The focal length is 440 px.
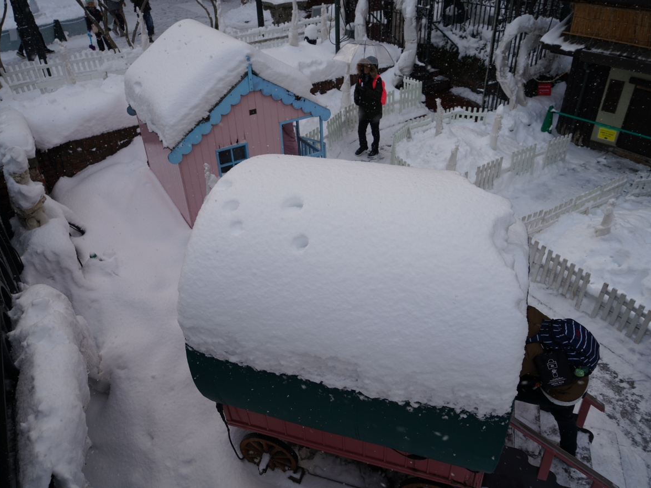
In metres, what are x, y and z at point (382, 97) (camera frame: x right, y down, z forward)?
(1.36, -3.47, 10.38)

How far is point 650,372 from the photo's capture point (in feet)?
19.5

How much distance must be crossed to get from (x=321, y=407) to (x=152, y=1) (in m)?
26.2

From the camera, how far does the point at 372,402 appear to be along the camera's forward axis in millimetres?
3266

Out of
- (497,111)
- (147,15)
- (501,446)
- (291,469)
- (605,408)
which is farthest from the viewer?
(147,15)

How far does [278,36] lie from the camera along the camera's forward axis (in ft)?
48.9

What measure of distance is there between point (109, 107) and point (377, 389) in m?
8.16

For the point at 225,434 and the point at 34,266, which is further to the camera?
the point at 34,266

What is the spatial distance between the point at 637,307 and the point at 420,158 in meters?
5.69

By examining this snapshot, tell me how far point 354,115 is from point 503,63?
179 inches

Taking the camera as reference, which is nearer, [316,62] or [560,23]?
[560,23]

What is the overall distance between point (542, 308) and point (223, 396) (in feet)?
17.5

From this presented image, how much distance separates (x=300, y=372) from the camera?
330 cm

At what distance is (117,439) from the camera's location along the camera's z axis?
491 cm

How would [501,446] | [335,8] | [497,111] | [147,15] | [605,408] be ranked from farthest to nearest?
[147,15] > [335,8] > [497,111] > [605,408] > [501,446]

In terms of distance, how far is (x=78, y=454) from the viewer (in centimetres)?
355

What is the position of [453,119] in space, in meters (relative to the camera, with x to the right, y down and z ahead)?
(3.61, -3.51, 12.35)

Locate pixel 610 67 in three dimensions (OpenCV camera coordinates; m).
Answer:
(7.40, -4.57, 11.40)

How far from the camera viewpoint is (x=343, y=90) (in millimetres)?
12002

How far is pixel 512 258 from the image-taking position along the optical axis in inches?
122

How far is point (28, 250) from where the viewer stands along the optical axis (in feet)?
19.3

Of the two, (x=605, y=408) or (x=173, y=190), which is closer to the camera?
(x=605, y=408)

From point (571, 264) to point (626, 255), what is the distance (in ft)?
5.97
